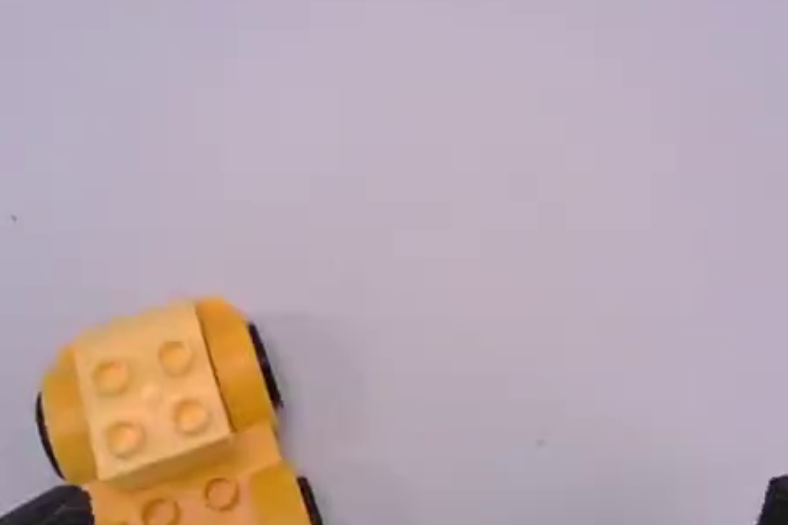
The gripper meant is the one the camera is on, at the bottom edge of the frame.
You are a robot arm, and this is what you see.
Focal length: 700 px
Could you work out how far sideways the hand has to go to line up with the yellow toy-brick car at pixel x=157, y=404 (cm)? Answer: Roughly 6.7 cm left.
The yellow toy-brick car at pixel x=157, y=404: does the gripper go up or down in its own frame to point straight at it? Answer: It's down in the gripper's frame.
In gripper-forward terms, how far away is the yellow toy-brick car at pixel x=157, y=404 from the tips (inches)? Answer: 2.7 in from the fingertips.
